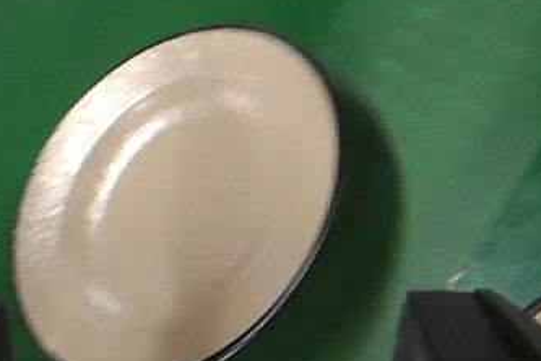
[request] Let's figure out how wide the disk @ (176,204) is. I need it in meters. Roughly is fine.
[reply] 0.21 m.
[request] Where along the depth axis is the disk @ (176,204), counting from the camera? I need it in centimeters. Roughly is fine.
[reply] 46 cm.
